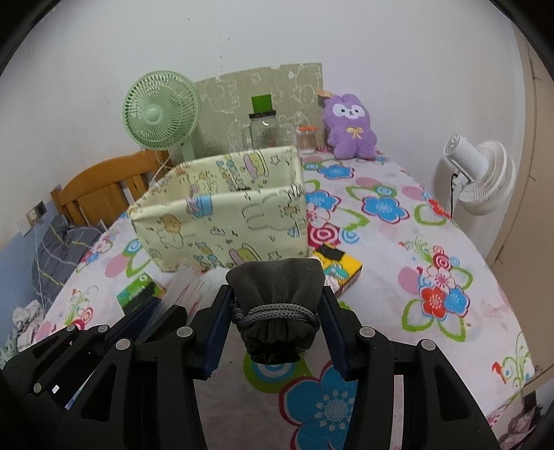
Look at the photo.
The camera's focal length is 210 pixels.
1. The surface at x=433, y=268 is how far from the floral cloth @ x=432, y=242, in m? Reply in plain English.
Taking depth into account, the floral cloth @ x=432, y=242 and the surface at x=433, y=268 are 0.051 meters apart.
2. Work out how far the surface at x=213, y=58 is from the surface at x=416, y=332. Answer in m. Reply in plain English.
The surface at x=416, y=332 lies at a distance from the surface at x=213, y=58 of about 0.781 meters.
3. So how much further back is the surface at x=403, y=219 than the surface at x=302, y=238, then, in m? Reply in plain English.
From the viewpoint, the surface at x=403, y=219 is farther than the surface at x=302, y=238 by approximately 0.069 meters.
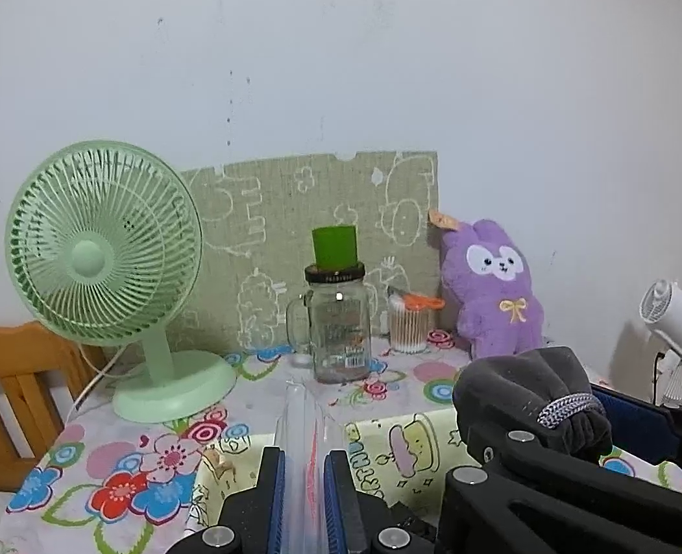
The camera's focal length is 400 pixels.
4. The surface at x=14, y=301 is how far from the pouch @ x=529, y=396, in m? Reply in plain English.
Taking depth into account, the pouch @ x=529, y=396 and the surface at x=14, y=301 are 0.730 meters apart.
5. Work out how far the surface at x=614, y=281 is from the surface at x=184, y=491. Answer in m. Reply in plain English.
The surface at x=184, y=491 lies at a distance from the surface at x=614, y=281 of about 0.824 meters.
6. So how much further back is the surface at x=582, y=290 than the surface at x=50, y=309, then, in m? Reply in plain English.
From the viewpoint, the surface at x=582, y=290 is farther than the surface at x=50, y=309 by approximately 0.344 meters.
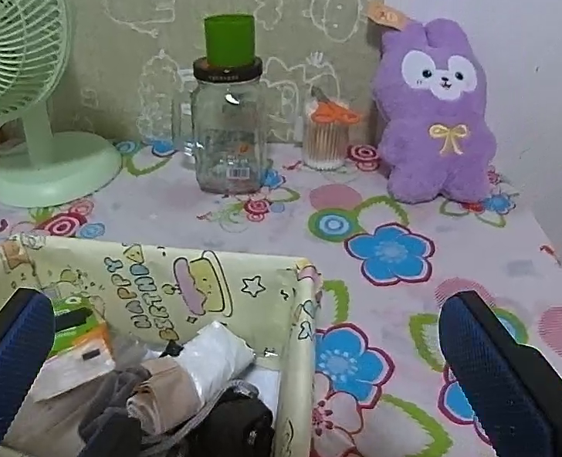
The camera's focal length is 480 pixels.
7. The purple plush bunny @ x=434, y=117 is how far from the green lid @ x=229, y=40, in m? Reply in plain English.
Taking depth into account, the green lid @ x=229, y=40 and the purple plush bunny @ x=434, y=117 are 0.228 meters apart.
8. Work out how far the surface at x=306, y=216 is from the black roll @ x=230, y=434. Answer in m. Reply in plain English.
The black roll @ x=230, y=434 lies at a distance from the surface at x=306, y=216 of about 0.286 meters.
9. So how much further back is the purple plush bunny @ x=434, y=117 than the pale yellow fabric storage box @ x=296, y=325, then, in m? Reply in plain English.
From the viewpoint, the purple plush bunny @ x=434, y=117 is farther than the pale yellow fabric storage box @ x=296, y=325 by approximately 0.247 meters.
